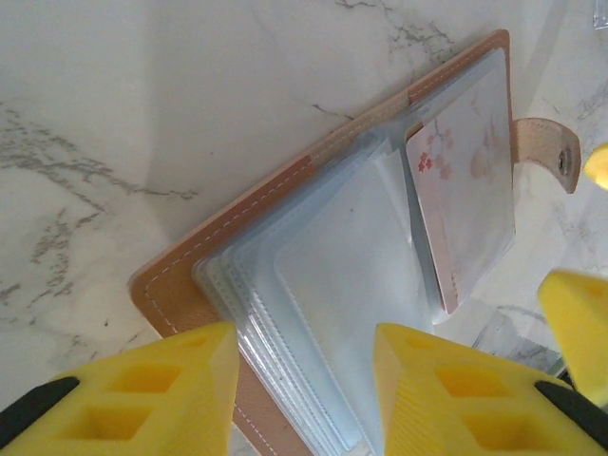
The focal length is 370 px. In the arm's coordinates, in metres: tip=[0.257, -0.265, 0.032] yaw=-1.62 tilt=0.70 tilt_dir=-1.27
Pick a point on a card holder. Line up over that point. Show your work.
Card holder: at (165, 294)
Going straight down, the gripper lands at: (296, 334)
Offset right in the image ≈ -0.029 m
Offset up in the image ≈ 0.014 m
Image right, in the arm's axes = (cos(yaw), sin(yaw)) = (cos(-1.62), sin(-1.62)) = (-0.049, -0.999)
Image up, in the arm's axes = (-sin(yaw), cos(yaw)) = (0.999, -0.049)
Move = offset right × image right + offset up × image up = -0.029 × (-0.049, -0.999) + 0.014 × (0.999, -0.049) = (0.015, 0.028) m
New position = tip + move = (0.257, -0.265) + (0.015, 0.028) = (0.272, -0.237) m
Length of the move = √(0.015² + 0.028²) = 0.032 m
Lined up before the move (within 0.02 m)? 0.032 ≥ 0.02, so no
